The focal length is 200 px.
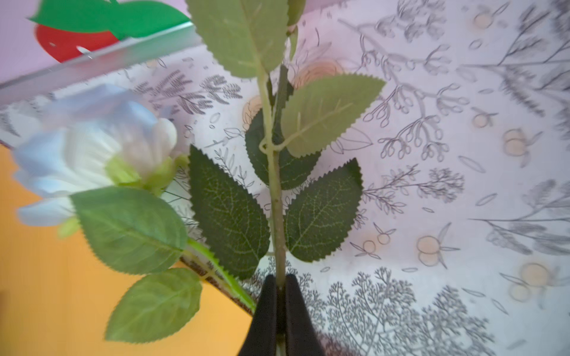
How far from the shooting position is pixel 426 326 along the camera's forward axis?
10.7cm

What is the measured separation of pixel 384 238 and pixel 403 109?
7.2 centimetres

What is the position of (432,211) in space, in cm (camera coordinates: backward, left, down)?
(-11.1, -8.4, 2.0)

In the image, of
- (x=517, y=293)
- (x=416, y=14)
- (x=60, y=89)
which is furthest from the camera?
(x=60, y=89)

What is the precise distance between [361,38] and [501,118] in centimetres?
8.9

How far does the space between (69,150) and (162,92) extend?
0.080 metres

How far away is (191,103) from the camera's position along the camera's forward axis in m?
0.150

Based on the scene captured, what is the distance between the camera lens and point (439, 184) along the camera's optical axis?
0.367 ft

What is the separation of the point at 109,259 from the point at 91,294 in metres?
0.081

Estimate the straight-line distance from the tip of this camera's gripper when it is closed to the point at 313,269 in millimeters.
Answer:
33

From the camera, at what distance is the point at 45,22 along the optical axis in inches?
6.37

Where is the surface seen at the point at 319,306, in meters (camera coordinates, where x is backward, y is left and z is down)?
(-0.118, -0.022, 0.074)

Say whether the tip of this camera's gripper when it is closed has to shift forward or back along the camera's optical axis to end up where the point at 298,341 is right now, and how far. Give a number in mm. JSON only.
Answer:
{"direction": "back", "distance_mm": 35}

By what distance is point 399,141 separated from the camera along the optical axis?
11.8cm

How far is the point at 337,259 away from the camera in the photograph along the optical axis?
0.390ft

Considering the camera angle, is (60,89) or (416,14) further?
(60,89)

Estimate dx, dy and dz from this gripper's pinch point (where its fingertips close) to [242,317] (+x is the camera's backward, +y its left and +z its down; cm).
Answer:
(-3.1, 2.3, 3.4)

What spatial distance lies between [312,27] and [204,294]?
0.182m

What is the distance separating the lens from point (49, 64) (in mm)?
197

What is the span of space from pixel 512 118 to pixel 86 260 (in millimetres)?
288

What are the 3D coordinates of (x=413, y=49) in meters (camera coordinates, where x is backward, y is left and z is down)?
(-0.121, -0.080, -0.070)

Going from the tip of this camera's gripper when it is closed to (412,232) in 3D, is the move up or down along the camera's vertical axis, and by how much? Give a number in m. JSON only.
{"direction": "up", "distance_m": 0.019}

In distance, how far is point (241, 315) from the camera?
0.125m

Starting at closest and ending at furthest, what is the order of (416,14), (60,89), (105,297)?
(416,14)
(105,297)
(60,89)

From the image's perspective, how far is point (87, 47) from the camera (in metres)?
0.186

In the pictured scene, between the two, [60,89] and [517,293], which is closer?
[517,293]
